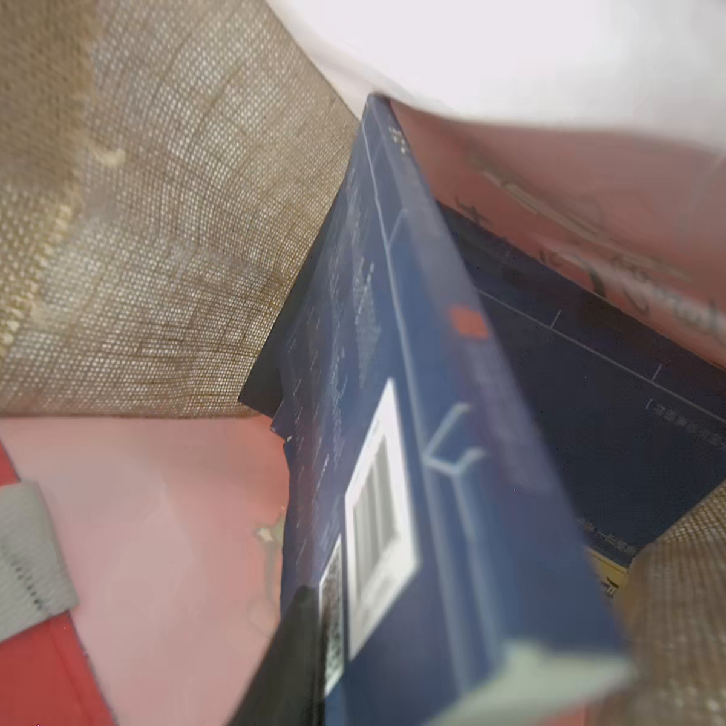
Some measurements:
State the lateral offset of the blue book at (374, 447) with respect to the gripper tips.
right 0.009 m
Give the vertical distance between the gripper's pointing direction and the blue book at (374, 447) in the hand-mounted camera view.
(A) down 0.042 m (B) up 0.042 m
B
